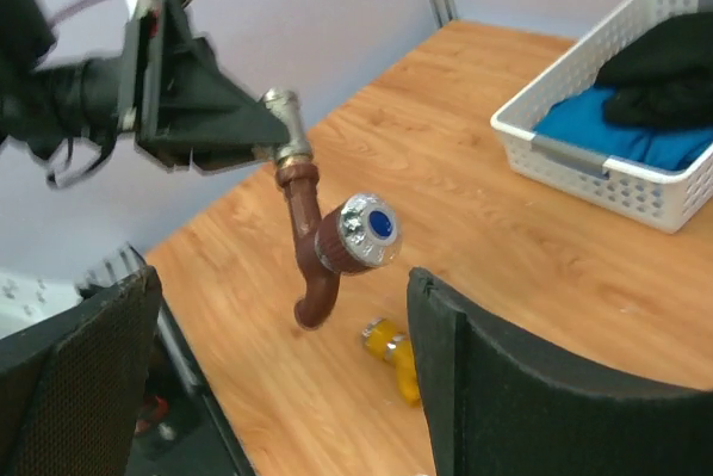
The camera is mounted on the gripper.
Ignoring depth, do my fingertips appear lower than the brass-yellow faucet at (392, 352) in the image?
no

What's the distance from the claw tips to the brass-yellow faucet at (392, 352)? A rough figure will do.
~371 mm

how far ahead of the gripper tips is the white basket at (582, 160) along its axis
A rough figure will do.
~274 mm

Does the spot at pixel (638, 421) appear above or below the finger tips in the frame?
below

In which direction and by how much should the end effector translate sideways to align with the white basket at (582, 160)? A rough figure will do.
270 mm to the right

